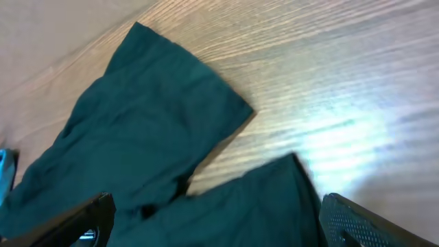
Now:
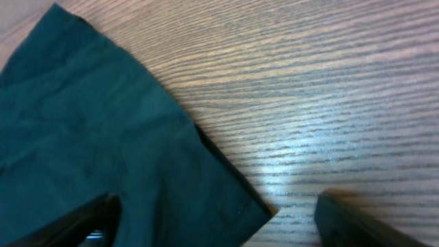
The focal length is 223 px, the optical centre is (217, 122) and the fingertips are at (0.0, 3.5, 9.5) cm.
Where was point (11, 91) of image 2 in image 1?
[116, 74]
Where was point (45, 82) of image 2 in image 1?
[135, 67]
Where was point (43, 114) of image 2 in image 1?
[138, 85]
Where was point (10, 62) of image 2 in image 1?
[112, 59]
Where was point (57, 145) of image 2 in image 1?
[148, 99]
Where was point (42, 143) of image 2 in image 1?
[137, 100]
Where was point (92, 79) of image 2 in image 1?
[160, 63]
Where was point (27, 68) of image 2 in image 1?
[122, 61]
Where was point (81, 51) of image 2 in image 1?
[152, 47]
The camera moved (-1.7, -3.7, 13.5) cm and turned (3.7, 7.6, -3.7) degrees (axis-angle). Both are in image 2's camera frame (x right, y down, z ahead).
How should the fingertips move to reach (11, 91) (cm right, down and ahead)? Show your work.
Same point in image 1: (116, 74)
Lens distortion: small
Corrected for the turn = (116, 74) rotated by (-3.7, -7.6, 3.7) degrees = (83, 78)
Parallax in x = 83 - 11 = 72 px
Pixels from centre = 83 - 217 = -134 px
Depth = (focal length * move right - pixels from centre * move ahead) / parallax = (223 * (-1.7) - (-134) * 13.5) / 72 = (-379.1 - (-1809)) / 72 = 1429.9 / 72 = 19.9 cm
Right of the camera ~ -18.6 cm
Down from the camera ~ -2.8 cm
Offset = (right, down, depth) - fingertips = (-18.6, -2.8, 19.9) - (0.0, 3.5, 9.5) = (-18.6, -6.3, 10.4) cm
Between the fingers? no
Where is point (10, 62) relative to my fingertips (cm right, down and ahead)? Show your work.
Same point in image 1: (112, 59)
Lens distortion: small
Corrected for the turn = (112, 59) rotated by (-3.7, -7.6, 3.7) degrees = (80, 62)
Parallax in x = 80 - 10 = 70 px
Pixels from centre = 80 - 217 = -137 px
Depth = (focal length * move right - pixels from centre * move ahead) / parallax = (223 * (-1.7) - (-137) * 13.5) / 70 = (-379.1 - (-1849.5)) / 70 = 1470.4 / 70 = 21.0 cm
Right of the camera ~ -19.7 cm
Down from the camera ~ -5.7 cm
Offset = (right, down, depth) - fingertips = (-19.7, -5.7, 21.0) - (0.0, 3.5, 9.5) = (-19.7, -9.2, 11.5) cm
Between the fingers? no
